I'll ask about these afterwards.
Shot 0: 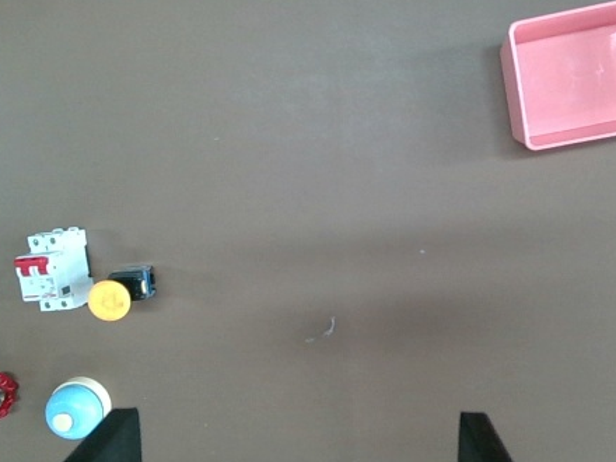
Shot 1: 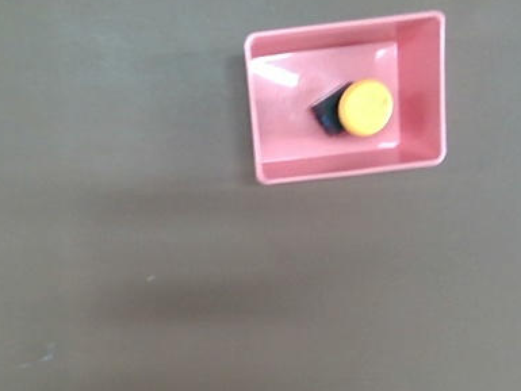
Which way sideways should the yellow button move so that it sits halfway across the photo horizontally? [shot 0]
right
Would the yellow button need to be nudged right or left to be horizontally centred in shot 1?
left
